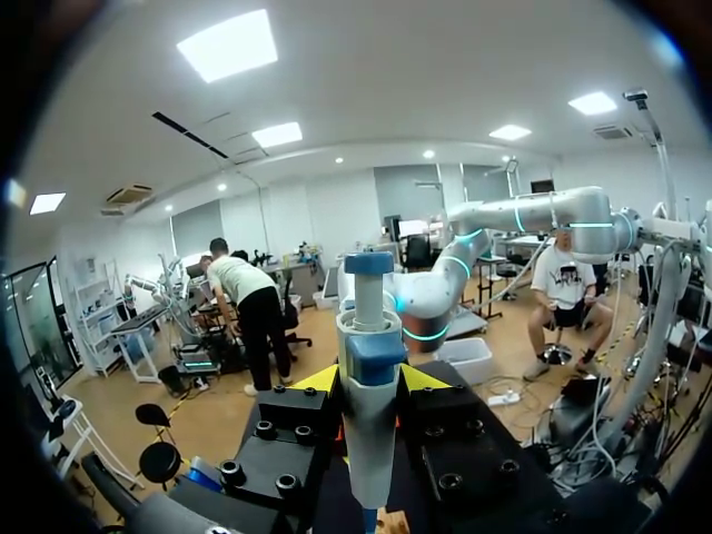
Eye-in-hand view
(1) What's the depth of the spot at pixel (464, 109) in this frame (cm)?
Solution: 232
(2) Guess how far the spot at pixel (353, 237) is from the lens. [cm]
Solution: 530
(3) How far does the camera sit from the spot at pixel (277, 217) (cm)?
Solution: 480
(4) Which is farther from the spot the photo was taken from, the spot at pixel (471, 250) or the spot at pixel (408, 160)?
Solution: spot at pixel (408, 160)
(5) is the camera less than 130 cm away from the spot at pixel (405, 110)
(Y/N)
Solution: N.
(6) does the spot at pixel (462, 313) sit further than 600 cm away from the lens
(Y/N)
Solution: N.
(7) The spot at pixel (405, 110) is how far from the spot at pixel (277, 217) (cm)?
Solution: 351
